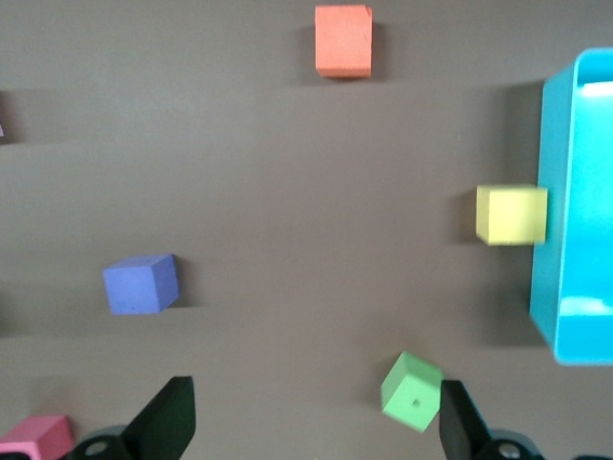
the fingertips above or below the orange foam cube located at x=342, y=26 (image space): below
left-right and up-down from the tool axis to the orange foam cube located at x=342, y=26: right 1 centimeter / up 24 centimeters
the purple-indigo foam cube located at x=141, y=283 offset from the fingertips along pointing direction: 34 centimeters
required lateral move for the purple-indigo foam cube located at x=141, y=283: left
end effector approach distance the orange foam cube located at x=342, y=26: 30 centimeters
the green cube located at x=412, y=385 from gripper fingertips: 38 centimeters
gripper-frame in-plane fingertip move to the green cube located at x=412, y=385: right 9 centimeters, down 16 centimeters
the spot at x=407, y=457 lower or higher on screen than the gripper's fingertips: lower
